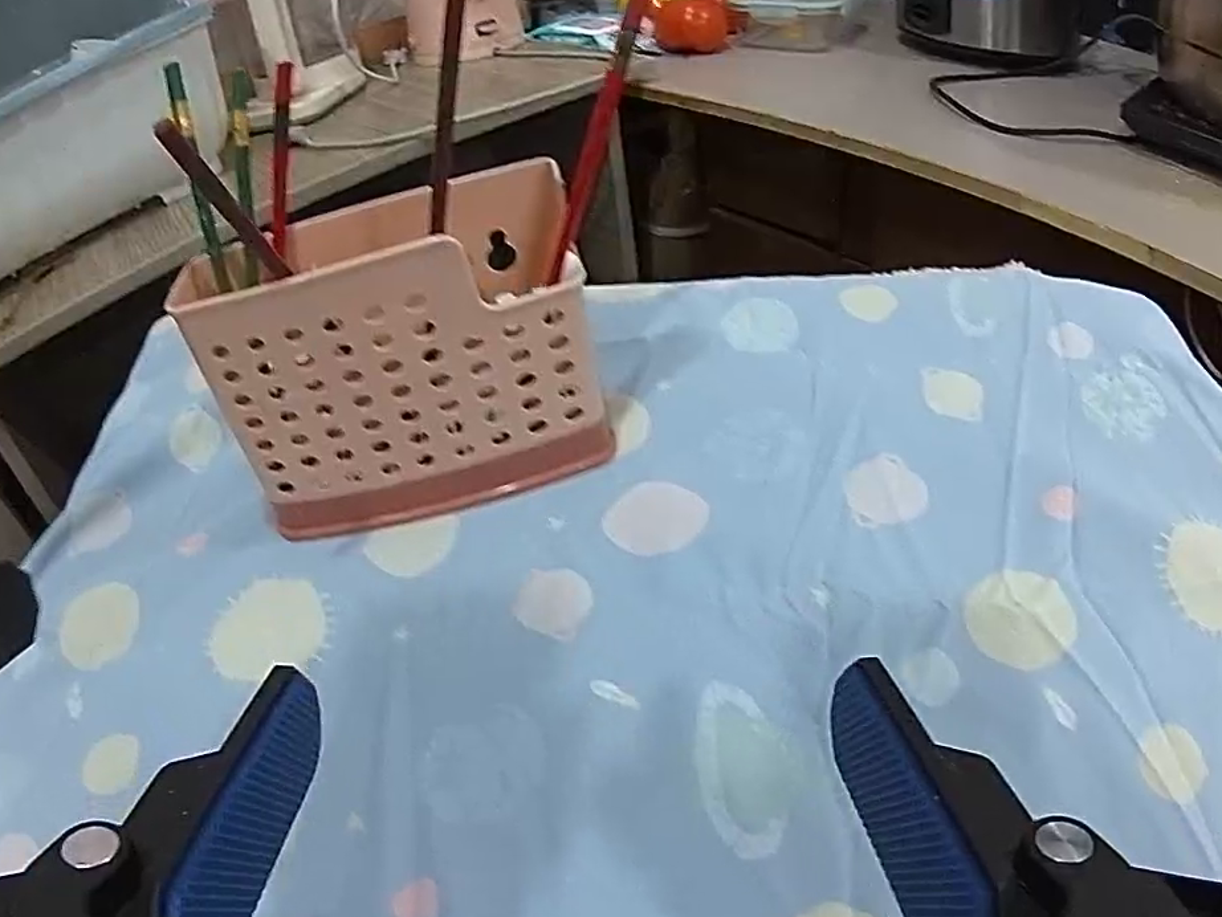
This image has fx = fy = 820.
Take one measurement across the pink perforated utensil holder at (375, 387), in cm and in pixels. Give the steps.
Physical size ~ 16.0 cm
Edge pixels: (352, 206), (441, 513)
Size in pixels = sqrt((441 - 352)**2 + (513 - 206)**2) = 320 px
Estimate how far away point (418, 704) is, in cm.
32.9
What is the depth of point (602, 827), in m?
0.28
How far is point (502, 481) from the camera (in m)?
0.41
